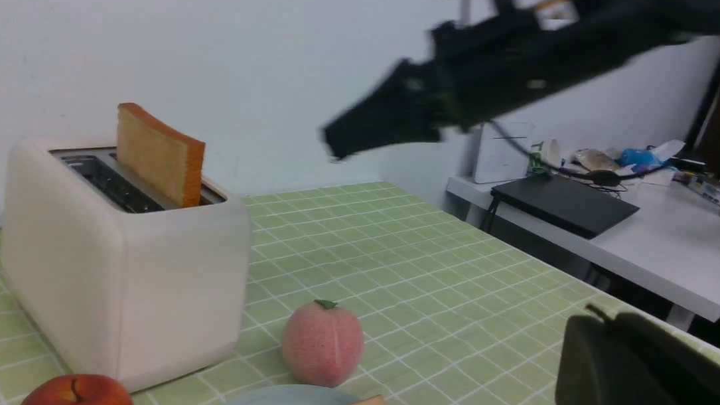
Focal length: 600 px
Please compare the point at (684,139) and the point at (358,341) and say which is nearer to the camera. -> point at (358,341)
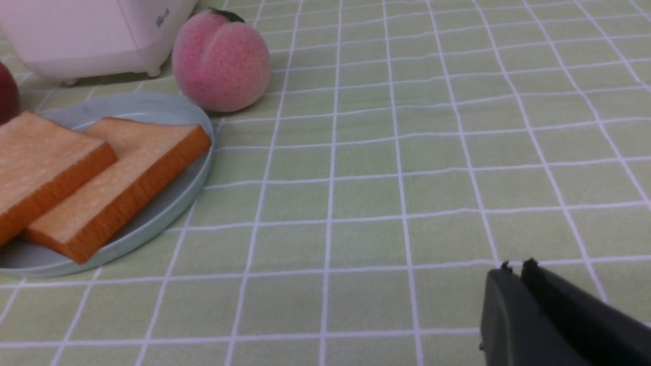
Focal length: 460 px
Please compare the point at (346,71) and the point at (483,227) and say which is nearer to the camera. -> point at (483,227)
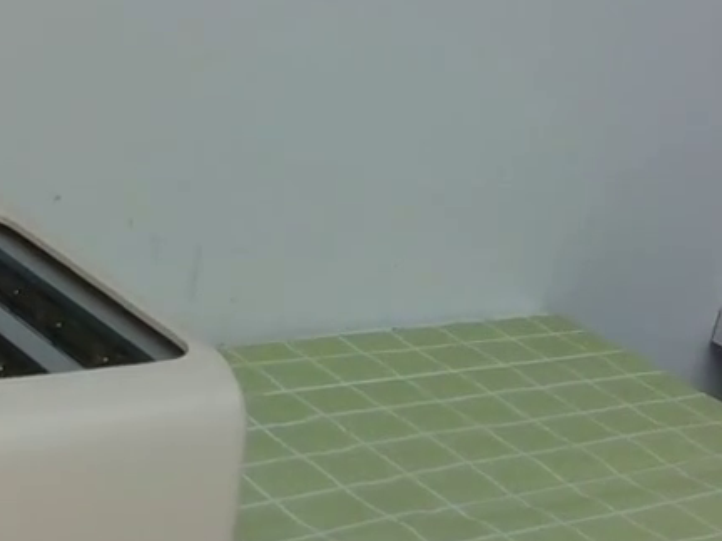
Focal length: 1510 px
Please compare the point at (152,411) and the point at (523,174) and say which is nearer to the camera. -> point at (152,411)
